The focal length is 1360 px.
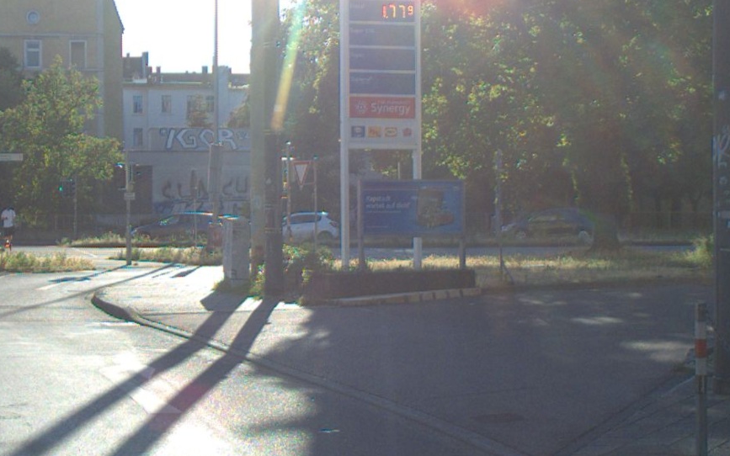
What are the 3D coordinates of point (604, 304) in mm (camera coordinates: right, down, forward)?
(3588, 1090, 20827)

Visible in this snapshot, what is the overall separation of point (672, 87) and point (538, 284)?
13.8 m

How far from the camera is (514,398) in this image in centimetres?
1175

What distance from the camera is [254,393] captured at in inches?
497

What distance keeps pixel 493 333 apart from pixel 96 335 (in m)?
5.90

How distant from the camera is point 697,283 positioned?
2641 cm

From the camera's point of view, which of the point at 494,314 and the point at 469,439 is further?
the point at 494,314

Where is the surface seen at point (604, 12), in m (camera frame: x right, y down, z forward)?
(5.70, -4.94, 33.17)

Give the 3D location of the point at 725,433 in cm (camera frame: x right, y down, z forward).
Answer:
(242, 133, 945)

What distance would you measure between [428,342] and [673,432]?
257 inches

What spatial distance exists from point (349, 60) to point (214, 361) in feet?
48.1

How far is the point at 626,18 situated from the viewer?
123ft

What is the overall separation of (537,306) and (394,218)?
3.49 meters

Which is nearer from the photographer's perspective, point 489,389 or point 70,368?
point 489,389

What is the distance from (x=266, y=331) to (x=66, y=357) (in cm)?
375

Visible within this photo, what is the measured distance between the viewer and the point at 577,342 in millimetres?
15248

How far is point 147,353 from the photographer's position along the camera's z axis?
54.2 ft

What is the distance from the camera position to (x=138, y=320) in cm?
2201

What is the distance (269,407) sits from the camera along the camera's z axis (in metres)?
11.7

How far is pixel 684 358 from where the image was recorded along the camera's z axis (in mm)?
13503

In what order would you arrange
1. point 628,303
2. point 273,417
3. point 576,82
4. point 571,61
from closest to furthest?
point 273,417, point 628,303, point 576,82, point 571,61

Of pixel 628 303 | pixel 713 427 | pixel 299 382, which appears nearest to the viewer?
pixel 713 427

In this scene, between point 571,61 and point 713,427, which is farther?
point 571,61
